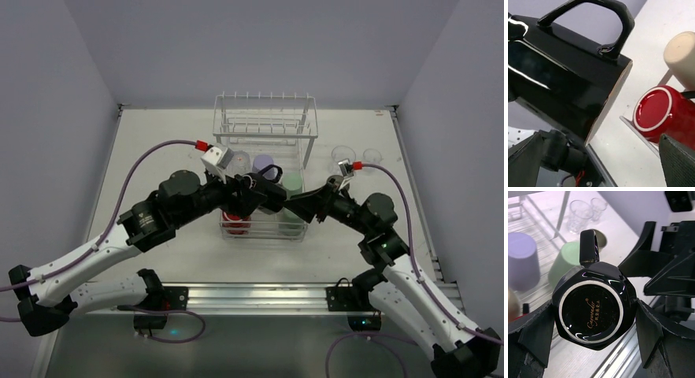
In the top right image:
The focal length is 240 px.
The vector from the black cup at (556, 76) to the red cup at (675, 117) has a length of 19 centimetres.
The straight-line distance between the spot at pixel (572, 125) and the spot at pixel (545, 89) is 3 centimetres.
Along the camera's viewing axis, the black cup at (556, 76) is 16 centimetres out.
Measured from the camera, the red cup at (675, 117) is 29 centimetres away.
From the viewpoint of this photo, the spot at pixel (602, 30) is 81 centimetres away.
The camera depth at the spot at pixel (572, 125) is 16 centimetres.
